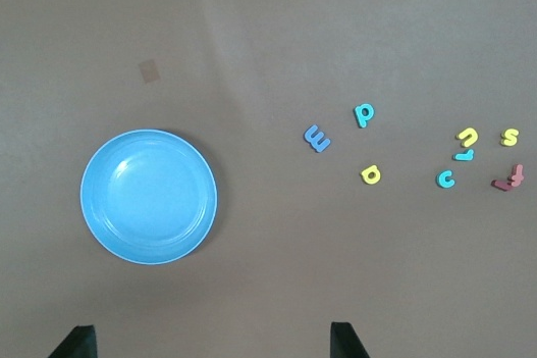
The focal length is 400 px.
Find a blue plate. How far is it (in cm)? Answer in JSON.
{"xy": [148, 183], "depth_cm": 58.6}
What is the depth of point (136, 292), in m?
0.61
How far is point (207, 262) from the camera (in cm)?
60.7
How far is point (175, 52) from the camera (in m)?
0.56
